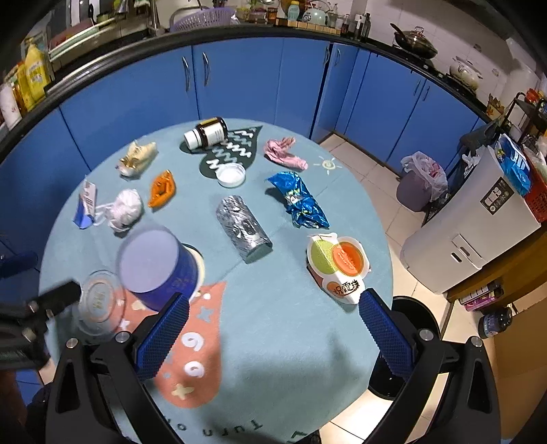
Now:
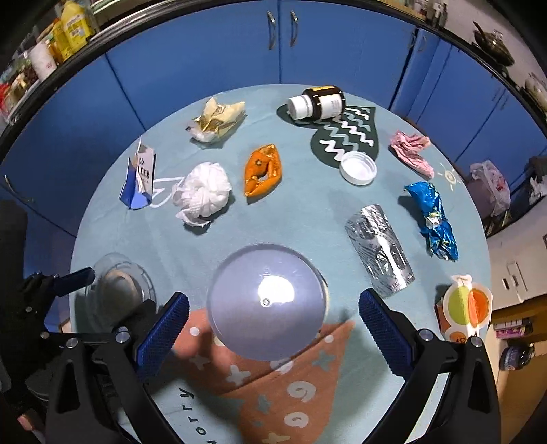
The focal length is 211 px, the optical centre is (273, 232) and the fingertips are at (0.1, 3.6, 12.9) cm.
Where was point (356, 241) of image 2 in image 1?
[222, 224]
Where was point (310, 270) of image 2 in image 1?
[173, 238]
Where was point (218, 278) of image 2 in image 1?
[123, 254]
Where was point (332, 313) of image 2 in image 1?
[207, 276]
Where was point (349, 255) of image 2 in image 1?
[220, 236]
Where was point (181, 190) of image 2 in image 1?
[110, 208]
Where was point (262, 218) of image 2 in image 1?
[161, 220]
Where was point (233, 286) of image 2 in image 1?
[130, 256]
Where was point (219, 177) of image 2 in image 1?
[134, 197]
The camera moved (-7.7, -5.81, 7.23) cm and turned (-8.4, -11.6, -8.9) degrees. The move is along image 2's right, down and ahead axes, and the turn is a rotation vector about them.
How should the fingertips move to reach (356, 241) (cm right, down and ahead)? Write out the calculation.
Match in image 1: (222, 224)
Lens distortion: small
With the camera's turn undone = (222, 224) rotated by (8.4, 11.6, 8.9) degrees = (269, 189)
Disparity in x = 269 - 356 = -87 px
Pixels from centre = 269 - 273 = -4 px
Depth = (focal length * move right - pixels from centre * move ahead) / disparity = (211 * (-7.7) - (-4) * 7.23) / (-87) = (-1624.7 - (-28.92)) / (-87) = -1595.78 / (-87) = 18.3 cm
Right of the camera ≈ 7.6 cm
Down from the camera ≈ 0.9 cm
From the fingertips = (right, down, depth) - fingertips = (7.6, 0.9, 18.3) - (0.1, 3.6, 12.9) = (7.5, -2.7, 5.4) cm
Between the fingers? no
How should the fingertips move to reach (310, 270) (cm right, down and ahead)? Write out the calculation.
Match in image 1: (173, 238)
Lens distortion: too large to triangulate
Depth ≈ 12.6 cm
Right of the camera ≈ 2.3 cm
Down from the camera ≈ 2.4 cm
From the fingertips = (right, down, depth) - fingertips = (2.3, 2.4, 12.6) - (0.1, 3.6, 12.9) = (2.2, -1.2, -0.3) cm
Between the fingers? maybe
